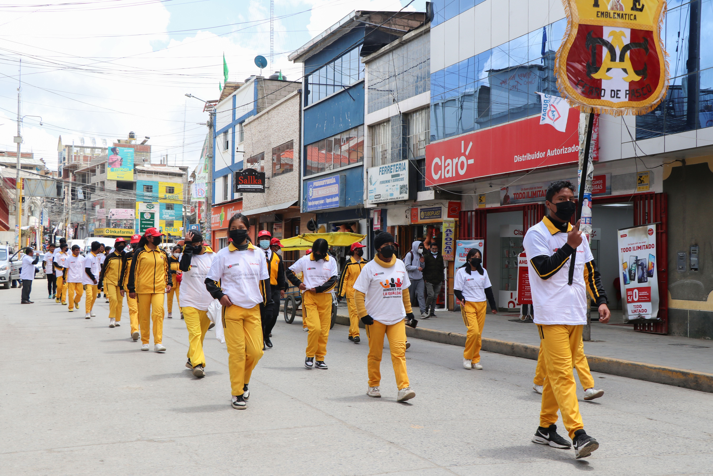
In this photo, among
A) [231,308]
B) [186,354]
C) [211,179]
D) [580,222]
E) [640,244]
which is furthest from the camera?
[211,179]

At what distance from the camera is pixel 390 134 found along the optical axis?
22.4m

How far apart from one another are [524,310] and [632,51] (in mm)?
7768

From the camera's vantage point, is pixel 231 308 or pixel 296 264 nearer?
pixel 231 308

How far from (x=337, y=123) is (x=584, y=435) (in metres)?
22.7

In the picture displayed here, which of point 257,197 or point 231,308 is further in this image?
point 257,197

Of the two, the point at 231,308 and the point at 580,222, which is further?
the point at 231,308

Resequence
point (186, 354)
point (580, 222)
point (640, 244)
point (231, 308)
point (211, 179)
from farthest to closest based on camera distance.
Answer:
point (211, 179)
point (640, 244)
point (186, 354)
point (231, 308)
point (580, 222)

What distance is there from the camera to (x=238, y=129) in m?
39.7

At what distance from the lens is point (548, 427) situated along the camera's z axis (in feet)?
16.5

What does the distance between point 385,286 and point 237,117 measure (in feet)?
114

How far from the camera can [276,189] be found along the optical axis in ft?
106

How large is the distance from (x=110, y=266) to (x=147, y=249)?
14.0 ft

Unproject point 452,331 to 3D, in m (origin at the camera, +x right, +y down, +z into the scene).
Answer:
(2.04, 1.98, 13.39)

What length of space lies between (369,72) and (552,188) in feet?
64.6

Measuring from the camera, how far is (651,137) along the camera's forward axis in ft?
39.9

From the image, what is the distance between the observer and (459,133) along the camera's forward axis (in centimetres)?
1778

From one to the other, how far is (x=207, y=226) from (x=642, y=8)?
27.0m

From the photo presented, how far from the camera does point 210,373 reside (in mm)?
8352

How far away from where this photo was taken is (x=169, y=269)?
1162cm

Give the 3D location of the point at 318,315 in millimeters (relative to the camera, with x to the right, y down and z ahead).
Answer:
(-550, 1105, 9008)

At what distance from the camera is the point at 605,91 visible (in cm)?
874

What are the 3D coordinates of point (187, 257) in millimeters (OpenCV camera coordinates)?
(-2207, 255, 8211)
